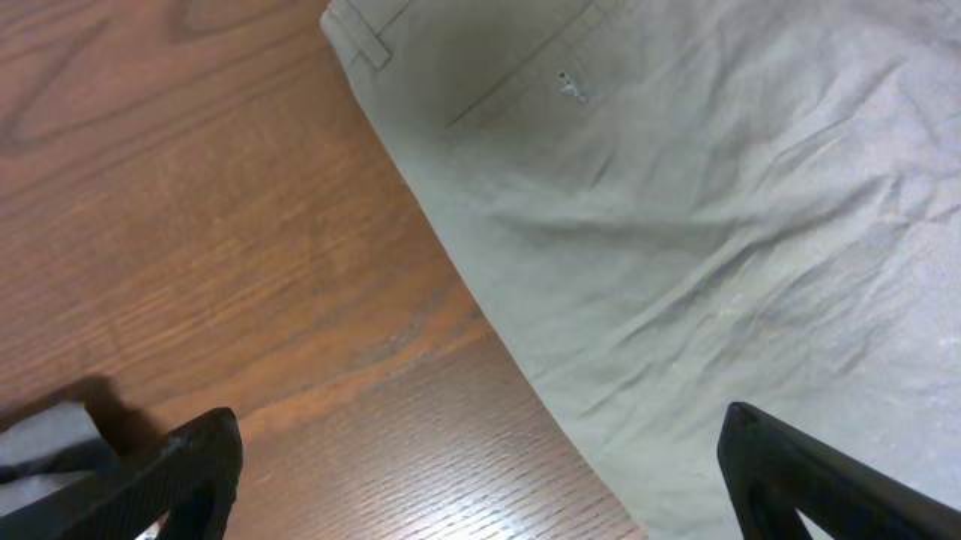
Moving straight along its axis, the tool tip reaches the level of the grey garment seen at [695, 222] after 16.7cm.
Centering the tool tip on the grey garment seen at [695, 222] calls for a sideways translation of 11.2cm to the right.
